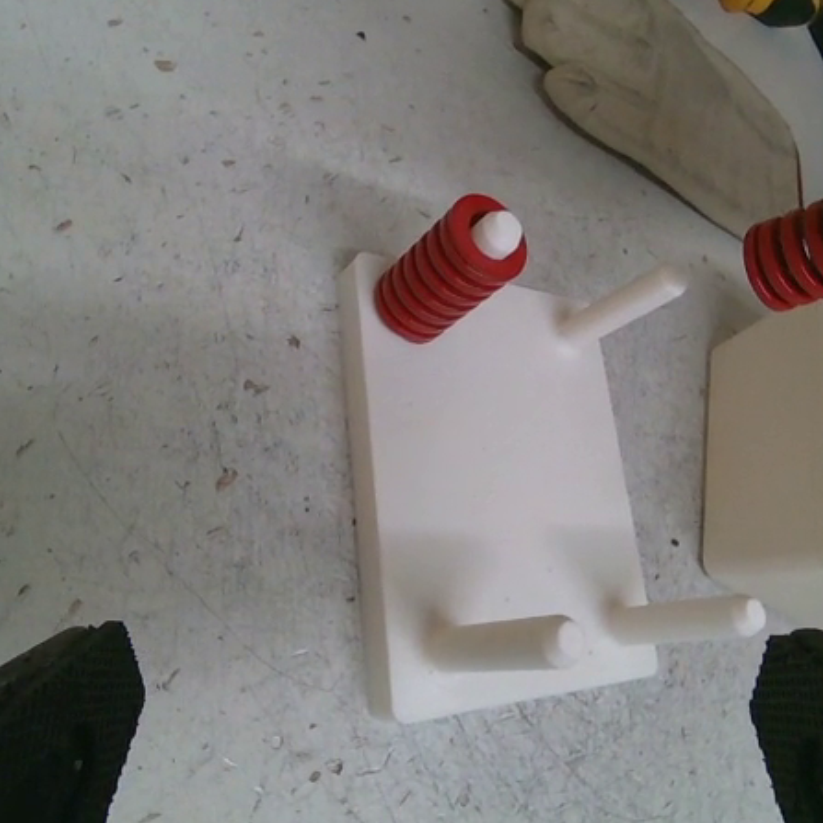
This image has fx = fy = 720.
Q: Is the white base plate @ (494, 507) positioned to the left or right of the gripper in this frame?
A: right
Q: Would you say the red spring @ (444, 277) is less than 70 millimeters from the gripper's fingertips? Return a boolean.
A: false
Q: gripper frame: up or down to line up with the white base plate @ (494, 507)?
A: down
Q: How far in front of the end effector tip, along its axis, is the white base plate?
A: 147 millimeters
